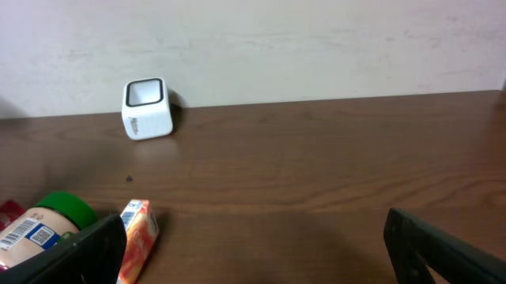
1. In this image, how far are the gripper's fingertips from the orange box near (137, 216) in centimetres?
20.1
